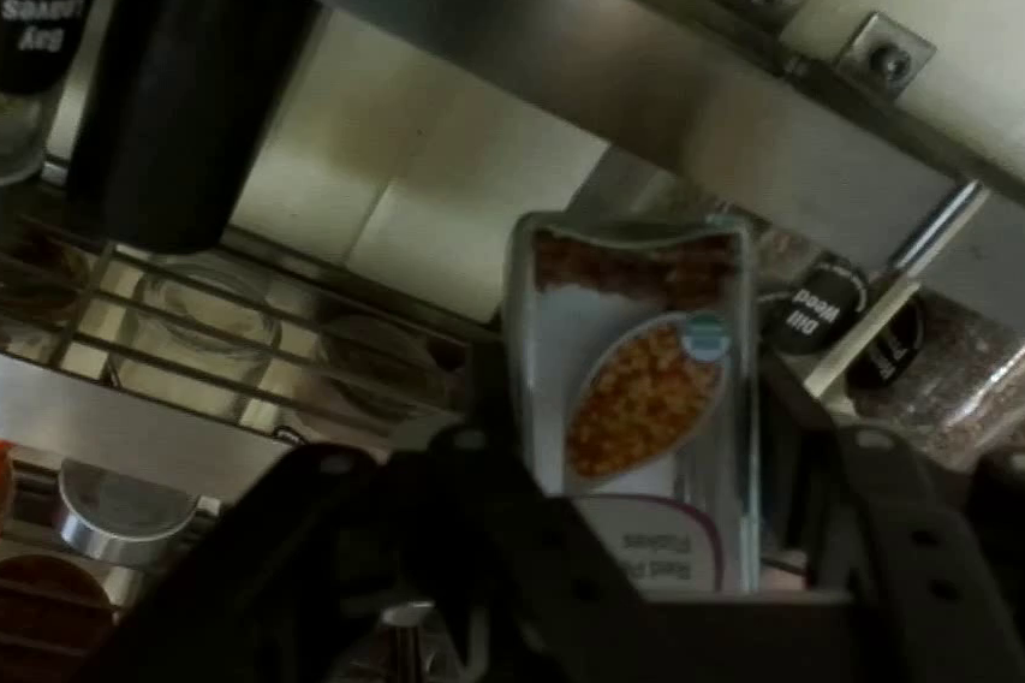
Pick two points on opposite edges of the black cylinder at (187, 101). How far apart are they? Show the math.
True size ≈ 3.6 cm
Edge pixels: (97, 65), (263, 132)
Apparent size = sqrt((263 - 97)^2 + (132 - 65)^2) = 179 px
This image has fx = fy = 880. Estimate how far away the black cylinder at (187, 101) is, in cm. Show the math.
Depth = focal length * true size / apparent size = 880 * 3.6 / 179 = 17.7 cm
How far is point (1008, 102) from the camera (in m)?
0.265
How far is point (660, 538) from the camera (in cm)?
14.1
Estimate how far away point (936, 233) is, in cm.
19.0
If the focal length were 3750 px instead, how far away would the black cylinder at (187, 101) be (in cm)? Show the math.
Depth = focal length * true size / apparent size = 3750 * 3.6 / 179 = 75.4 cm
